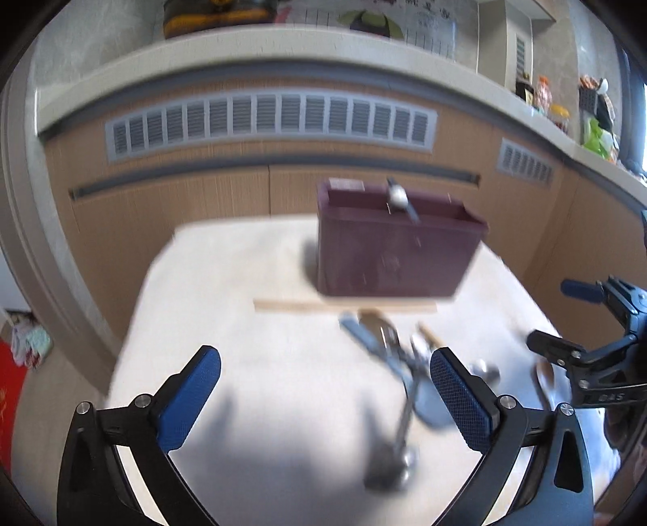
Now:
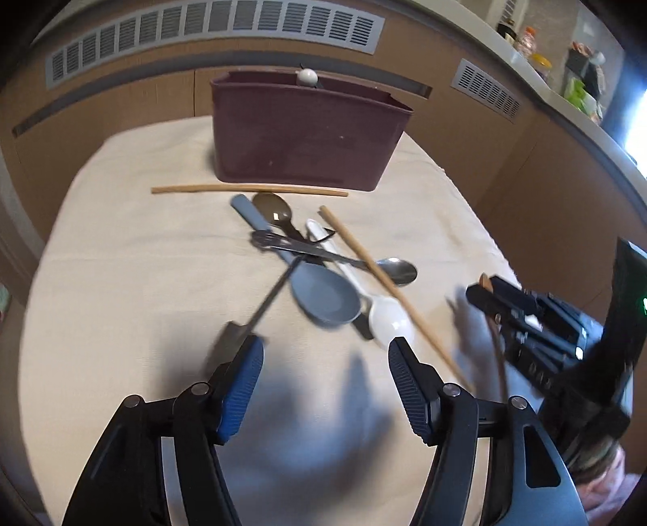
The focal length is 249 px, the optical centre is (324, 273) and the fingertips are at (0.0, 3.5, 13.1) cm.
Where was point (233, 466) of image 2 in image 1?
out of view
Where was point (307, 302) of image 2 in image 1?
[424, 412]
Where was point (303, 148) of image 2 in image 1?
[394, 266]
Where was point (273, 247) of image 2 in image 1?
[392, 368]
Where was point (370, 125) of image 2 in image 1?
[453, 242]
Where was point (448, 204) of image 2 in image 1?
[513, 301]
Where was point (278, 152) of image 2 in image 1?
[373, 271]
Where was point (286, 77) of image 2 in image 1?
[377, 198]
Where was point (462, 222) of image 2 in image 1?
[525, 316]
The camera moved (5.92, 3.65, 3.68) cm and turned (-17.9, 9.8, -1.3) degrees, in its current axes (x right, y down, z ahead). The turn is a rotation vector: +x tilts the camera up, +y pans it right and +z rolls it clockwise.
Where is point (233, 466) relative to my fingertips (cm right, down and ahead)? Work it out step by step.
In image 1: out of view, so can't triangulate
Estimated depth ≈ 10.1 cm
Right of the camera ≈ -5.0 cm
Down from the camera ≈ 10.7 cm
From the fingertips = (right, down, depth) - fingertips = (-5.0, 10.7, 10.1) - (0.0, 3.5, 13.1) = (-5.0, 7.2, -3.0) cm
Would the fingertips close on that exact spot? no
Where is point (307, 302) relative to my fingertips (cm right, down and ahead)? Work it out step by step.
In image 1: (424, 412)
Lens distortion: too large to triangulate
Estimated depth ≈ 16.5 cm
Right of the camera = (x - centre x) × depth / focal length = (307 - 324) × 16.5 / 249 = -1.1 cm
Down from the camera = (y - centre y) × depth / focal length = (302 - 273) × 16.5 / 249 = 1.9 cm
From the fingertips = (right, down, depth) - fingertips = (-1.1, 1.9, 16.5) - (0.0, 3.5, 13.1) = (-1.1, -1.6, 3.4) cm
Would the fingertips close on that exact spot? no
